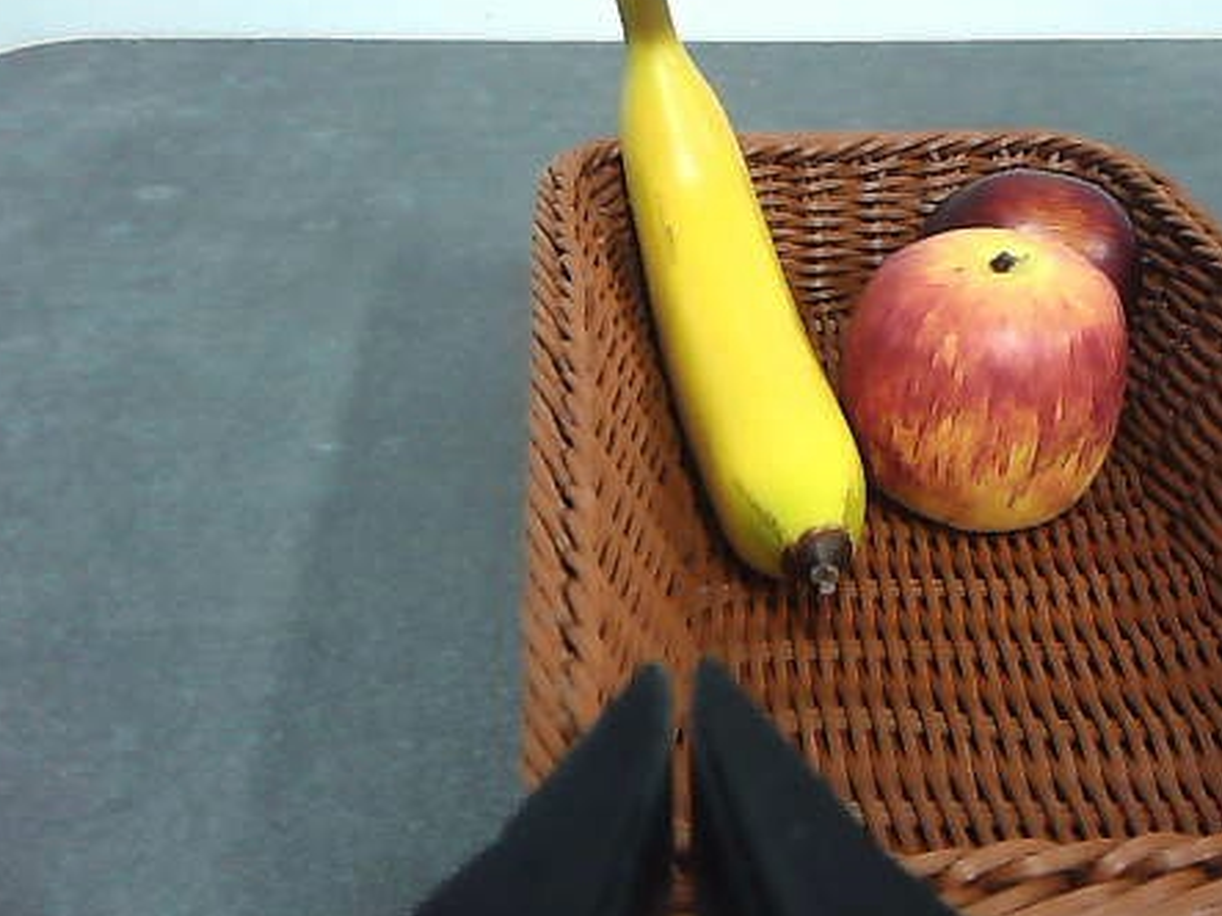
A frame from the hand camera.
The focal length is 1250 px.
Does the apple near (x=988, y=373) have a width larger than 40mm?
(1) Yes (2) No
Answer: 1
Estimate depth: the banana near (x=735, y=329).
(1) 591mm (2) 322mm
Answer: 2
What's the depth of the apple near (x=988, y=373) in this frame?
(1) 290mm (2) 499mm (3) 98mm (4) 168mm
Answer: 1
